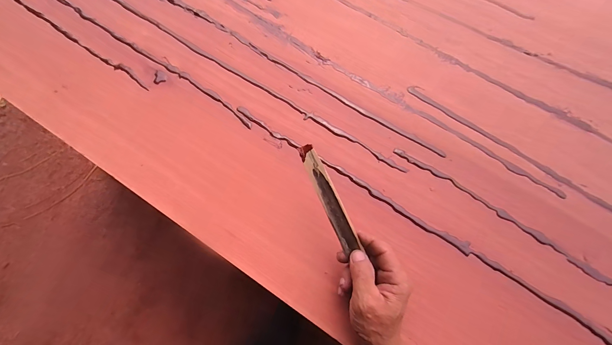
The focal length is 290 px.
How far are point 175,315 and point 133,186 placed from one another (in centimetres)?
105.5

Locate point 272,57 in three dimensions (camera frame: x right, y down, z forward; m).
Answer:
(-0.060, -0.204, 0.510)

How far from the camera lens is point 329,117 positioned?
0.473m

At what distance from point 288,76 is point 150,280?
3.873 ft

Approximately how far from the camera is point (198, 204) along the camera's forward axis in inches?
16.75

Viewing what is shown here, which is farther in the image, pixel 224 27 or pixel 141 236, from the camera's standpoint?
pixel 141 236

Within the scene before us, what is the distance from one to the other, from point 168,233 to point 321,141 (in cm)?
108.5

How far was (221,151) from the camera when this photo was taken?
0.456 meters

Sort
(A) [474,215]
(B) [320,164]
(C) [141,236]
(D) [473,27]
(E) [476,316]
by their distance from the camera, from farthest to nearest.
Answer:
1. (C) [141,236]
2. (D) [473,27]
3. (A) [474,215]
4. (E) [476,316]
5. (B) [320,164]

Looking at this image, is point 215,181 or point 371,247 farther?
point 215,181

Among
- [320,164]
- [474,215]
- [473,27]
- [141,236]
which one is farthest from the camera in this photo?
[141,236]

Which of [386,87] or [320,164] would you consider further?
[386,87]

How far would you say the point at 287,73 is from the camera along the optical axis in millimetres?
498

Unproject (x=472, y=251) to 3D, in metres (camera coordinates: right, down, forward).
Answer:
(0.235, 0.111, 0.407)

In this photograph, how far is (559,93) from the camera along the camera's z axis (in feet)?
1.575

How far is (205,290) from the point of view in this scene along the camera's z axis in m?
1.276

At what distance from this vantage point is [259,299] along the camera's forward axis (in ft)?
4.101

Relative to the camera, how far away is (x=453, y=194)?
16.81 inches

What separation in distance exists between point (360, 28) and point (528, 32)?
300 millimetres

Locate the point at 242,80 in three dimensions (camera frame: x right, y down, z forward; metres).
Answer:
(-0.110, -0.160, 0.498)

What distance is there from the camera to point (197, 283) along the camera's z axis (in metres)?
1.277

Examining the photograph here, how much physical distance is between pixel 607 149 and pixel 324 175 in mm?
456

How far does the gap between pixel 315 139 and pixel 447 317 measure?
30.9 centimetres
